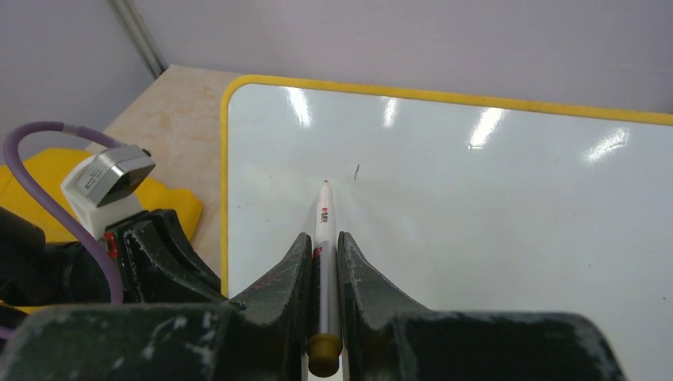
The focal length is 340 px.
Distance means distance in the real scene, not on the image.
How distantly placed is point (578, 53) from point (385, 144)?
417 mm

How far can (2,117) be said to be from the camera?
50.4cm

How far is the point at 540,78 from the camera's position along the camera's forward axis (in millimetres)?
506

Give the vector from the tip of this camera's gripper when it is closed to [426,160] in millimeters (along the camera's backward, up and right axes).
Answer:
(-69, 41, 61)

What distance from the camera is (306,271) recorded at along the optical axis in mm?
104

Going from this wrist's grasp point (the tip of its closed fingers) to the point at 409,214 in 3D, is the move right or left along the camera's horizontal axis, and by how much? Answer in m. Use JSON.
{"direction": "right", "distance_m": 0.053}

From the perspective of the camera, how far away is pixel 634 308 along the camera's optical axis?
20.9 centimetres

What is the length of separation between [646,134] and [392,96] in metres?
0.141

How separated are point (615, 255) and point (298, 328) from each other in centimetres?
21.9

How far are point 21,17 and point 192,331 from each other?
706 millimetres

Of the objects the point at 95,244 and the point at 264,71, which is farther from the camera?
the point at 264,71

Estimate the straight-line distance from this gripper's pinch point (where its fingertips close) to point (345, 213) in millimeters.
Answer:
93

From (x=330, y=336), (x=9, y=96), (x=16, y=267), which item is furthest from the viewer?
(x=9, y=96)

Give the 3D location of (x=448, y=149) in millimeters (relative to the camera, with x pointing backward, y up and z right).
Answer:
(-213, 27, 69)

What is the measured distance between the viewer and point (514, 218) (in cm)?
21.3

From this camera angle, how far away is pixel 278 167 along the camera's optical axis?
246 millimetres

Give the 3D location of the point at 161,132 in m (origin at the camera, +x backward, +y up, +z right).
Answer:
(-0.585, 0.102, -0.301)

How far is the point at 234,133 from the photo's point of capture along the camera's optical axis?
0.811 feet

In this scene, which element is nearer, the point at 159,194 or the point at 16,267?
the point at 16,267

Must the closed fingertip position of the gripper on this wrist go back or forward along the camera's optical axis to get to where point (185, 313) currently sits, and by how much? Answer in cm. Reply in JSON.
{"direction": "back", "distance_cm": 11.5}

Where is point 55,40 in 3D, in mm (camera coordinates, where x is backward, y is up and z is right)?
(-547, 246, -454)

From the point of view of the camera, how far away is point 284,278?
93mm

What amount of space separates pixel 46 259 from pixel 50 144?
40.5 cm

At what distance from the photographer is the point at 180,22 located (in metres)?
0.637

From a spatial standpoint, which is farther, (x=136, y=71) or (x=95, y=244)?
(x=136, y=71)

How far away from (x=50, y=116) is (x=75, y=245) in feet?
1.358

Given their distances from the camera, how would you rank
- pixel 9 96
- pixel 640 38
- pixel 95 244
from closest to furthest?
1. pixel 95 244
2. pixel 640 38
3. pixel 9 96
